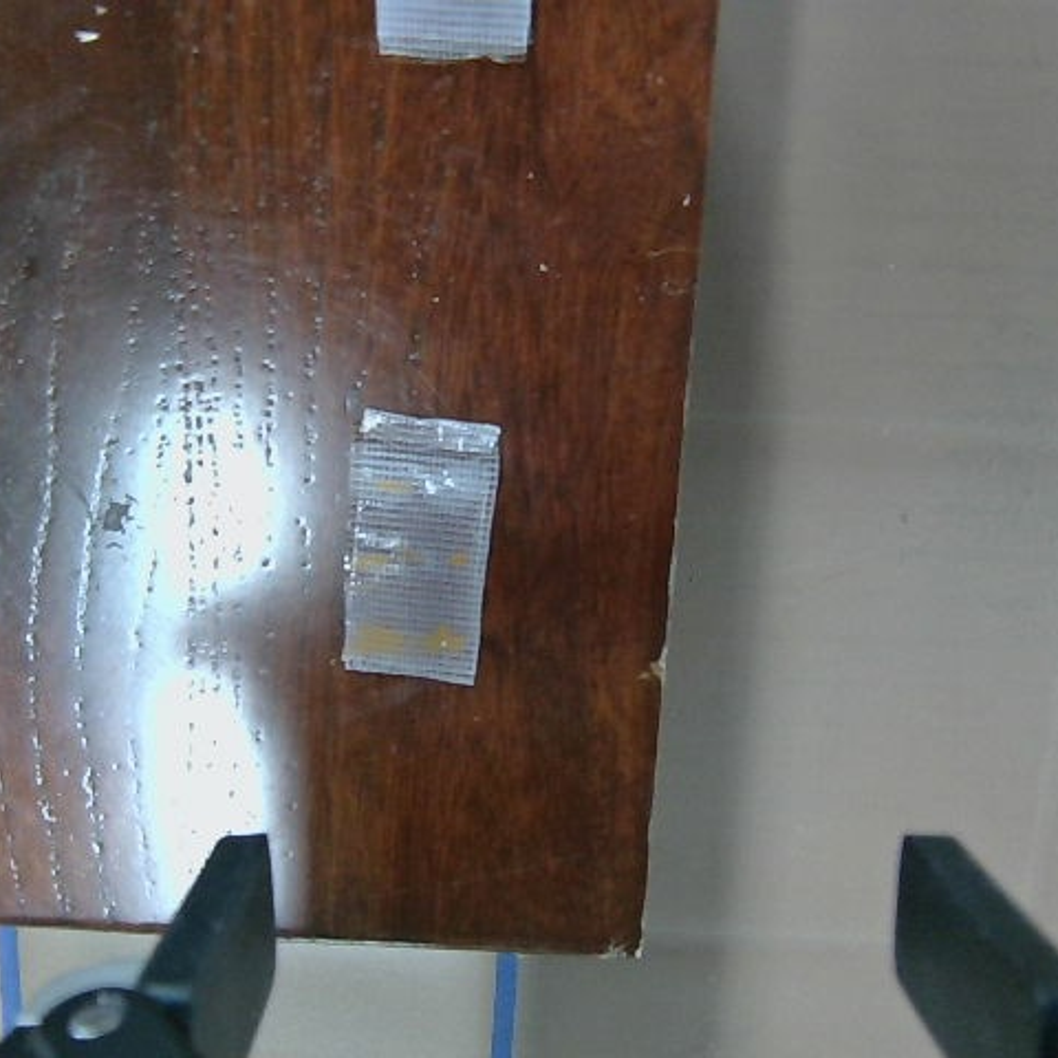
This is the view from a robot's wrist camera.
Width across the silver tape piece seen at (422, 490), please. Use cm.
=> 3.1 centimeters
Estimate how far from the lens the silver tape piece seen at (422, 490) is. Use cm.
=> 23.3 centimeters
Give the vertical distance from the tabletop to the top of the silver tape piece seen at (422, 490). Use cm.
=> 20.6 centimeters
